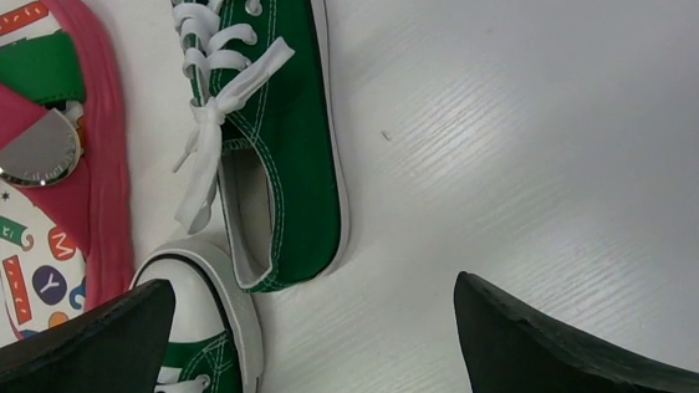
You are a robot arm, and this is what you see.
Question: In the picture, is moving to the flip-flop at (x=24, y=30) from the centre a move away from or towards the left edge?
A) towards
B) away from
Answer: A) towards

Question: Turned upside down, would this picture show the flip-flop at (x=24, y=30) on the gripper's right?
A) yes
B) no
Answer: A) yes

